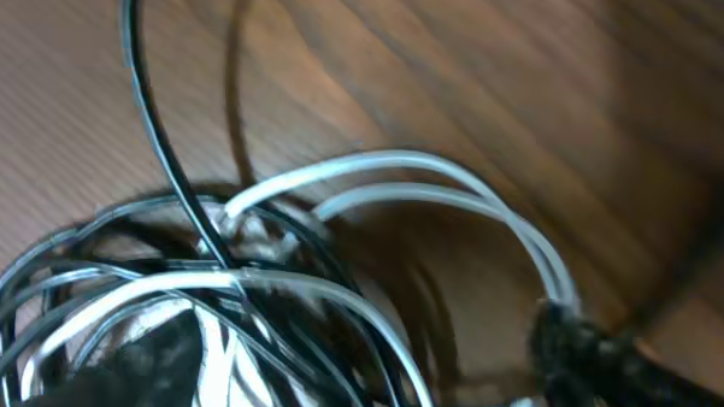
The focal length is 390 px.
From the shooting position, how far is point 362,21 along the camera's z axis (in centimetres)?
12.2

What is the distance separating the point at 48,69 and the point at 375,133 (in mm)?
116

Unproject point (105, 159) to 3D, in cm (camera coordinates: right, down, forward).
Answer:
(-8.9, -1.5, 13.5)

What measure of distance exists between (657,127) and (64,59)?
0.193 m

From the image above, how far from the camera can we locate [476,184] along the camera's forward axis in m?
0.122

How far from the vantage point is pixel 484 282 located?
12.4 cm

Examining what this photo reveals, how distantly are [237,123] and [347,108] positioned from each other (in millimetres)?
37

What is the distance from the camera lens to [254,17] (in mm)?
125

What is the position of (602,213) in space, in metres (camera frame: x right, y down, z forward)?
(0.073, 0.003, 0.118)

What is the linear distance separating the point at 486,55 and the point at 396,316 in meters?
0.086

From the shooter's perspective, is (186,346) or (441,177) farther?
(441,177)

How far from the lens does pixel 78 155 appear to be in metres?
0.136

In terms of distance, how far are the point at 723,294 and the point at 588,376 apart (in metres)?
0.079

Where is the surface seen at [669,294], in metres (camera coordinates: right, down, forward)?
(0.093, 0.028, 0.118)

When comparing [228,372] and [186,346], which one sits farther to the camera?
[228,372]

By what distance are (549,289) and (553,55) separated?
71mm

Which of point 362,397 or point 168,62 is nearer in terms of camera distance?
point 362,397

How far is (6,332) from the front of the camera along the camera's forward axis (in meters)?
0.134

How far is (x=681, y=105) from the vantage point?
4.47 inches

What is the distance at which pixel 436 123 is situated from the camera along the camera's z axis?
0.122 meters

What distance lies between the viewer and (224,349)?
12.5 cm
